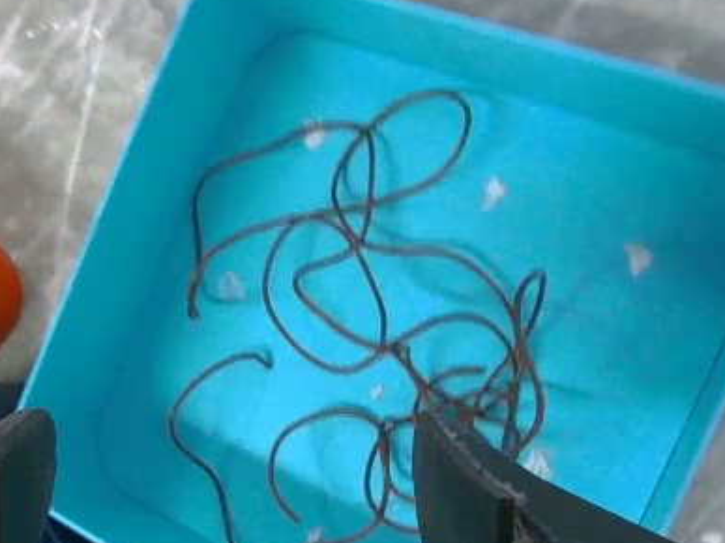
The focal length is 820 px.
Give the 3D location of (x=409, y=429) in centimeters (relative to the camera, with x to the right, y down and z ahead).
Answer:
(1.5, 5.3, 27.2)

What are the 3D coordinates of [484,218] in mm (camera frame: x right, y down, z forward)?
(39, -17, 278)

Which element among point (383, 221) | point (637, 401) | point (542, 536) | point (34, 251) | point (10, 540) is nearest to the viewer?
point (542, 536)

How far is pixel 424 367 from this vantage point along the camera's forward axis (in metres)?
0.274

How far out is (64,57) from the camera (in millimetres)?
330

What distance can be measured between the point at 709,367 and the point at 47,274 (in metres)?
0.240

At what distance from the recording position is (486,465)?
0.109 m

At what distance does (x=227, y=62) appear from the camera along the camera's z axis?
28.9cm

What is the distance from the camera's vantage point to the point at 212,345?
29.3 cm

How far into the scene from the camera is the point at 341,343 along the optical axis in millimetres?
282

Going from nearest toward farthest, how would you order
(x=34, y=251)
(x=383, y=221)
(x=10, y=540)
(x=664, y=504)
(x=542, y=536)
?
(x=542, y=536), (x=10, y=540), (x=664, y=504), (x=383, y=221), (x=34, y=251)

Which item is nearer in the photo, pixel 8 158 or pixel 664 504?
pixel 664 504

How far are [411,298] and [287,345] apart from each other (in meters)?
0.046

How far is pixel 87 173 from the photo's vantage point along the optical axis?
12.56 inches

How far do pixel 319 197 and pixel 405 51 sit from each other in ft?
0.186

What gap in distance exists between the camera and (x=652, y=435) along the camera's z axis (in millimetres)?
257

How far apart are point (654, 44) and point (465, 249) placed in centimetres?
8.8

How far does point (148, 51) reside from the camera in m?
0.321

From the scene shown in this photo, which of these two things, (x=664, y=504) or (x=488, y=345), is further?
(x=488, y=345)

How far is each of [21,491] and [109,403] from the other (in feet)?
0.613

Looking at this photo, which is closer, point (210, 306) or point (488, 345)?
point (488, 345)

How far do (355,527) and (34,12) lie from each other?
24.7 centimetres

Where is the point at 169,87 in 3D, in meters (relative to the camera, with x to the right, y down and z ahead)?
(-0.062, -0.059, 0.258)
